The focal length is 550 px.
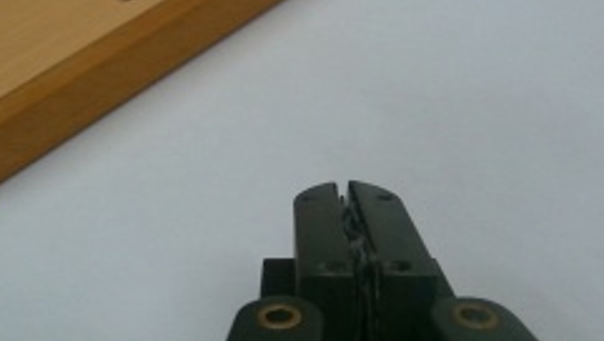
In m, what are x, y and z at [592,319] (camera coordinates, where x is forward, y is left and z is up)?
(0.133, -0.072, -0.037)

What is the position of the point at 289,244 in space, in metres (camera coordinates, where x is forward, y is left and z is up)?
(0.153, 0.004, -0.021)

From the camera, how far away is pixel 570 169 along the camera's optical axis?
6.25 inches

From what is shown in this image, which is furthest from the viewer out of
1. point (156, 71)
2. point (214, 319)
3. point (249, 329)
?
point (156, 71)

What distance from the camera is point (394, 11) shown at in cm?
20.5

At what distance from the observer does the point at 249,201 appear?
0.162 metres

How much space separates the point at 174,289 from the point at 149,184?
37 millimetres

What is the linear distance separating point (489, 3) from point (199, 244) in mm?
137

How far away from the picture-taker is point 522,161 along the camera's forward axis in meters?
0.162

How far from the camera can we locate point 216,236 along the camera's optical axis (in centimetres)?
15.6

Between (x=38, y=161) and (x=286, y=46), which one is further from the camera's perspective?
(x=286, y=46)

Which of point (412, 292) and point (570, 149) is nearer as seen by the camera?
point (412, 292)

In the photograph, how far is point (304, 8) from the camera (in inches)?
8.29

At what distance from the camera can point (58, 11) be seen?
0.618 ft

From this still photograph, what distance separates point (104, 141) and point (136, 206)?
3.0cm

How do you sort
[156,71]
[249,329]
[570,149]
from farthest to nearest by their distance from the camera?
[156,71], [570,149], [249,329]

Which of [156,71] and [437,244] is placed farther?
[156,71]

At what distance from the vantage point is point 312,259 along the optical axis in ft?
0.263

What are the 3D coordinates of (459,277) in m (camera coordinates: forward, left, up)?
(0.143, -0.042, -0.028)

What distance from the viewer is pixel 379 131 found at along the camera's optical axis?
173 millimetres

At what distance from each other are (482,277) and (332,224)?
0.069 meters

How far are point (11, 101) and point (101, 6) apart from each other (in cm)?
4.6
